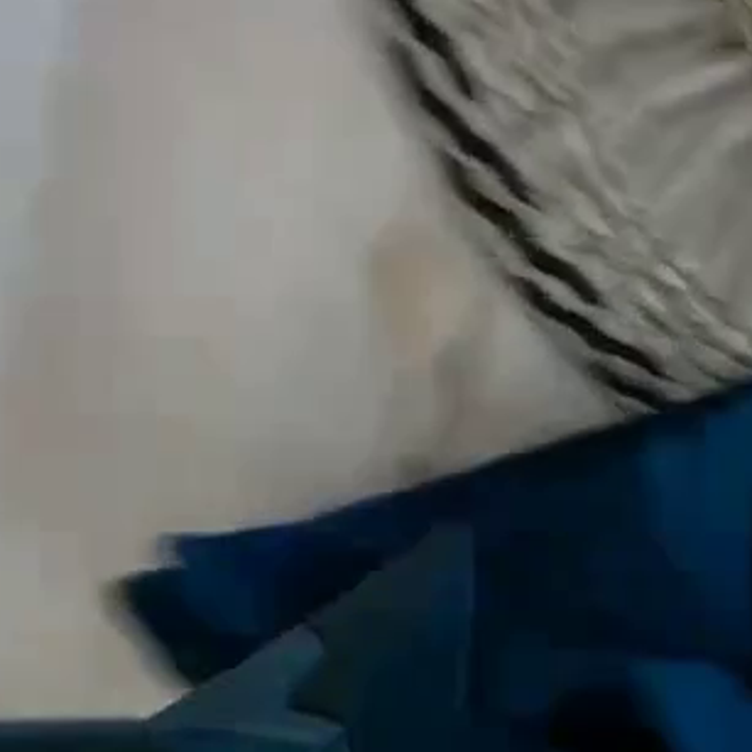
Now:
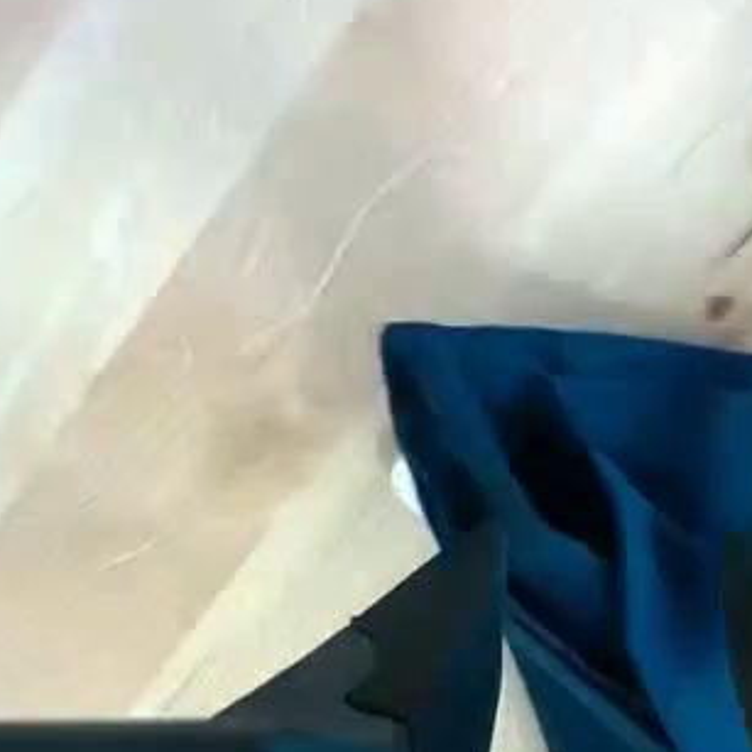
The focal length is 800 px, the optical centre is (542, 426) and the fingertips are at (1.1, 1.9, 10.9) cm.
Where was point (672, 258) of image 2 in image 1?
[347, 443]
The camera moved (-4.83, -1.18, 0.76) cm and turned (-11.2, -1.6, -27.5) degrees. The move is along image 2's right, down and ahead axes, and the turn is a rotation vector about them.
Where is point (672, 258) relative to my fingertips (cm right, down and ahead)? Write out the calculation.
Match in image 1: (347, 443)
Lens distortion: small
Corrected for the turn = (347, 443) rotated by (11.2, 1.6, 27.5) degrees = (417, 202)
Disparity in x = 417 - 672 = -255 px
Pixels from centre = 417 - 542 = -125 px
Depth = (focal length * move right - pixels from centre * move ahead) / disparity = (800 * (-4.83) - (-125) * 0.76) / (-255) = (-3864 - (-95)) / (-255) = -3769 / (-255) = 14.8 cm
Right of the camera = (x - centre x) * depth / focal length = (672 - 542) * 14.8 / 800 = 2.4 cm
Down from the camera = (y - centre y) * depth / focal length = (258 - 426) * 14.8 / 800 = -3.1 cm
From the fingertips = (right, down, depth) - fingertips = (2.4, -3.1, 14.8) - (1.1, 1.9, 10.9) = (1.3, -5.0, 3.9) cm
Would the fingertips close on that exact spot? no
